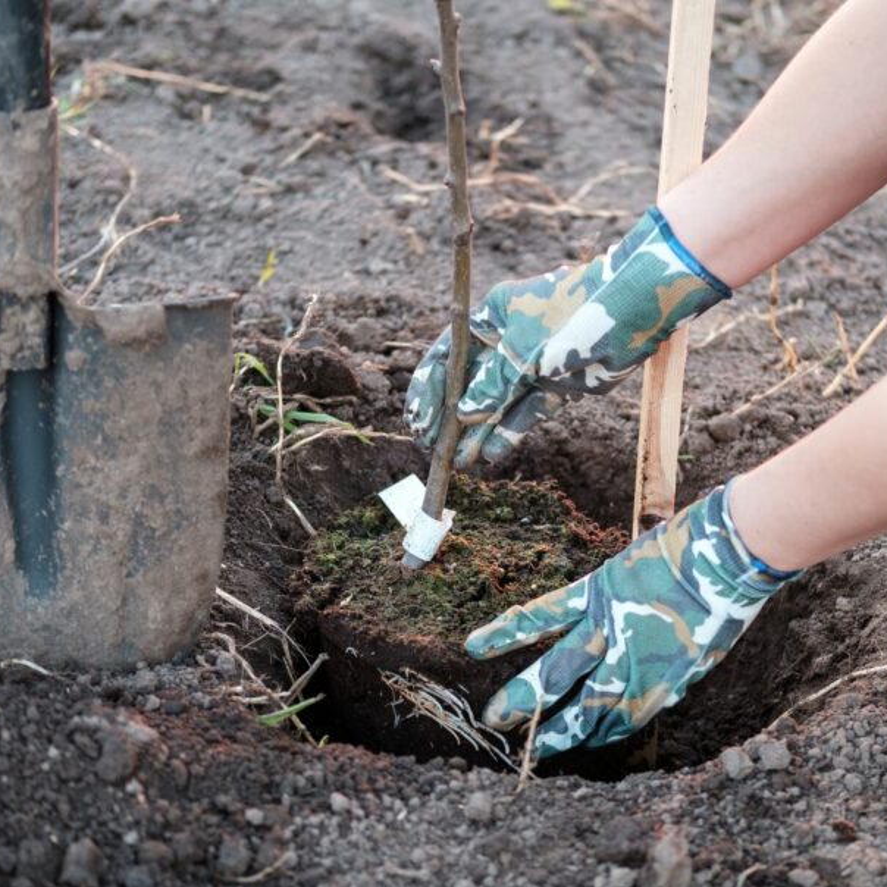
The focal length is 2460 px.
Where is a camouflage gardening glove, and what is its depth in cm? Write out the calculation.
Pixel: (632, 632)
Edge pixels: (489, 726), (745, 551)
Apparent span = √((745 - 489)² + (726 - 551)²) = 310 px
Real span ≈ 20.3 cm
Depth = focal length · real span / apparent span = 2460 · 20.3 / 310 = 161.1 cm
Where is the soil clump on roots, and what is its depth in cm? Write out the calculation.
Pixel: (435, 613)
Edge pixels: (316, 727), (561, 495)
Apparent span = √((561 - 316)² + (727 - 495)²) = 337 px
Real span ≈ 24.3 cm
Depth = focal length · real span / apparent span = 2460 · 24.3 / 337 = 177.4 cm
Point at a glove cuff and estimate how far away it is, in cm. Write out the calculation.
Pixel: (739, 552)
Edge pixels: (705, 498), (770, 595)
Apparent span = √((770 - 705)² + (595 - 498)²) = 117 px
Real span ≈ 7.4 cm
Depth = focal length · real span / apparent span = 2460 · 7.4 / 117 = 155.6 cm
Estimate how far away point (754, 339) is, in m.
2.128
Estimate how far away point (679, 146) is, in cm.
169.0
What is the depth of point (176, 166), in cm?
231.8
